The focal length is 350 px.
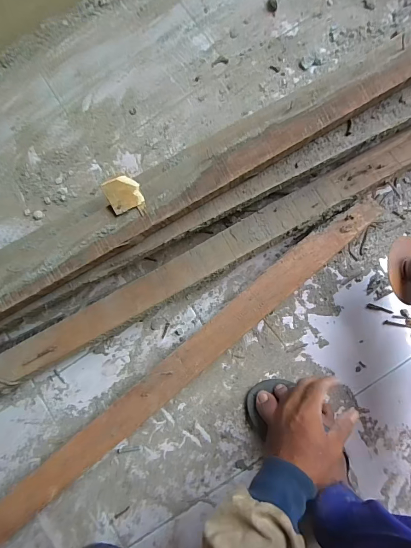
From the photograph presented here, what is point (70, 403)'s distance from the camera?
578mm

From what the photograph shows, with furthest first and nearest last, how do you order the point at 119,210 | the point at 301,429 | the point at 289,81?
the point at 289,81
the point at 119,210
the point at 301,429

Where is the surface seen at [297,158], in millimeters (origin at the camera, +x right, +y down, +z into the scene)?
(129, -158, 494)

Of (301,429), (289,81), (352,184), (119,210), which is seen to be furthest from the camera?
(289,81)

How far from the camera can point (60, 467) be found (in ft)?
1.721

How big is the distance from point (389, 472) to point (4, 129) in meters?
0.899

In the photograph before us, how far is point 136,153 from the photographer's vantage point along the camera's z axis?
2.148 ft

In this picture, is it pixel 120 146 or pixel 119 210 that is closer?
pixel 119 210

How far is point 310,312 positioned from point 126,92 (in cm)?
52.5

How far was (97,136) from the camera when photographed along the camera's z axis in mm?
668

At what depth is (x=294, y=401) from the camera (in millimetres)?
425

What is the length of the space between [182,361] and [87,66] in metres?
0.582

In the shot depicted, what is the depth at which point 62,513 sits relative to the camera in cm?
54.3

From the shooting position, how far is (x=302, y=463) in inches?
14.90

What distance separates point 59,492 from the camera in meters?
0.525

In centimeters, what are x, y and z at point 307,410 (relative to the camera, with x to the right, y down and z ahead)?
(12.5, 16.7, 41.0)

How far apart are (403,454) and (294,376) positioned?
0.202 m

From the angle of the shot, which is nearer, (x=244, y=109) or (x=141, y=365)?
(x=141, y=365)

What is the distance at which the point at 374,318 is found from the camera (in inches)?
22.03

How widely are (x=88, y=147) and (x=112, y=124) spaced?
6.3 cm

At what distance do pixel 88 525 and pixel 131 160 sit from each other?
0.622 metres

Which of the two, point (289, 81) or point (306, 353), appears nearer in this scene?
point (306, 353)

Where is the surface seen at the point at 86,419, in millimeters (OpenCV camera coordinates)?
(-198, 244, 570)
